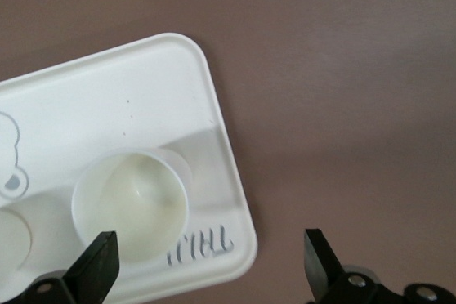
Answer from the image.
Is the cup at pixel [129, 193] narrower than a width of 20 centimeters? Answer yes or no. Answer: yes
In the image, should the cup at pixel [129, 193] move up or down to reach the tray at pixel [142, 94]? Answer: up
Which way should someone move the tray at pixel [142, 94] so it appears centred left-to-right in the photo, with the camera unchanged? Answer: right
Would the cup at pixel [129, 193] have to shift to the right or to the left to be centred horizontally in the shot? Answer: right
